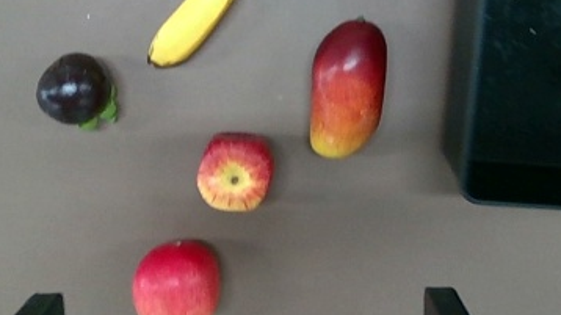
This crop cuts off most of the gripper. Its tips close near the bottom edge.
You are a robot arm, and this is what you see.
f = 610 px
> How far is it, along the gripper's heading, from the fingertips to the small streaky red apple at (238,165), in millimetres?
335 millimetres ahead.
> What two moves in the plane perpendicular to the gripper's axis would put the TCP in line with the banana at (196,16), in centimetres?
It's 6.6 centimetres left and 8.0 centimetres up.
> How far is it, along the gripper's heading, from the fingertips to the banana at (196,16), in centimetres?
35.6 centimetres.
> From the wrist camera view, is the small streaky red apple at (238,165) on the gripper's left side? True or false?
true
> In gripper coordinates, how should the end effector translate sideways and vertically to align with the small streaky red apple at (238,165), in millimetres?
Move 30 millimetres left and 43 millimetres down.
